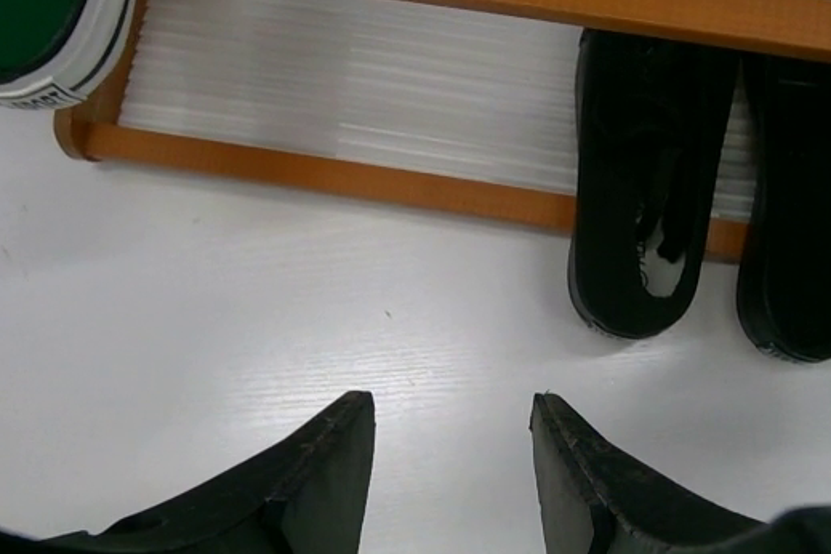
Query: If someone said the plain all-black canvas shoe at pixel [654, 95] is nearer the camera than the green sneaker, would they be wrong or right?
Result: wrong
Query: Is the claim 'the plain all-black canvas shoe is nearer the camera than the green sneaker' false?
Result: yes
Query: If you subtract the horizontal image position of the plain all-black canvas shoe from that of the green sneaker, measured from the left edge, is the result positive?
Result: no
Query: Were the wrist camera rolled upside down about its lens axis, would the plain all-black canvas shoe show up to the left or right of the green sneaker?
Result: left
